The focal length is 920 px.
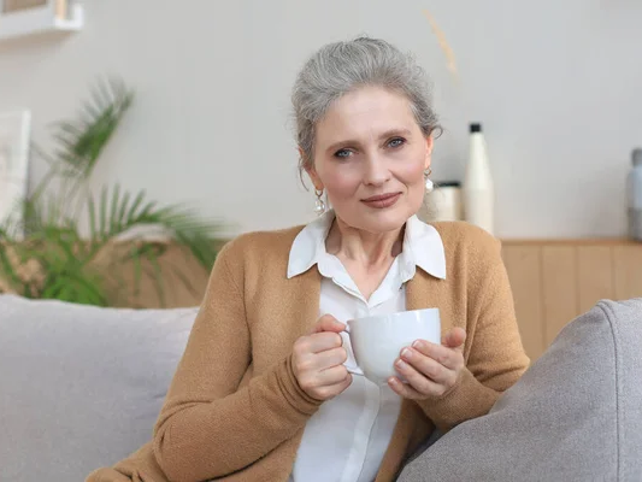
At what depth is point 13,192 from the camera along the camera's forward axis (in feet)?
12.6

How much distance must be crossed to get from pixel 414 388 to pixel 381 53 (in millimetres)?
520

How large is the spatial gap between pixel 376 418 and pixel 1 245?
235 centimetres

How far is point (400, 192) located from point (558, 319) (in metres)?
1.22

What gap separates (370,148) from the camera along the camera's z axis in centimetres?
134

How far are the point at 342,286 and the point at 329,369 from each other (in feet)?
0.89

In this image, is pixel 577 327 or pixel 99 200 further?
pixel 99 200

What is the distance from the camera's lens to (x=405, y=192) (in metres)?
1.36

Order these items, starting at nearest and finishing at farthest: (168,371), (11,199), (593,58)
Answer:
(168,371), (593,58), (11,199)

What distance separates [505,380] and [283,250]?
41 cm

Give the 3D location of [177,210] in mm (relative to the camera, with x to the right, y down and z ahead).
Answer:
(-521, -112, 3360)

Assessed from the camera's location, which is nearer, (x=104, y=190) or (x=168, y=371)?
(x=168, y=371)

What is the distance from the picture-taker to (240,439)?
1.32 metres

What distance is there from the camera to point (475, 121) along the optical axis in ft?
8.63

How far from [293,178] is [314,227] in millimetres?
1503

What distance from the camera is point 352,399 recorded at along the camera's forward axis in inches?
55.3

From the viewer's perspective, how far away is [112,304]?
3.48 metres

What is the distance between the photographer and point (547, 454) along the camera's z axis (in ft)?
3.36

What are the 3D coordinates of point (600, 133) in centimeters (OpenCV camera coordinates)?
(74, -28, 242)

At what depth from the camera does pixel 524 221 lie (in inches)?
101

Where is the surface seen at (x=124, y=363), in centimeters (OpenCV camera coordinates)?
(-39, 24, 183)

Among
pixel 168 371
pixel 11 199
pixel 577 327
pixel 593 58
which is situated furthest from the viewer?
pixel 11 199

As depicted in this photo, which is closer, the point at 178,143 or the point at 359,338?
the point at 359,338
